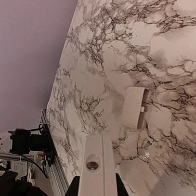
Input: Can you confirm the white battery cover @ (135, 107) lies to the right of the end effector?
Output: yes
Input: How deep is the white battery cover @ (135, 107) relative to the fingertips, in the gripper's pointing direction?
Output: 11.9 cm or so.
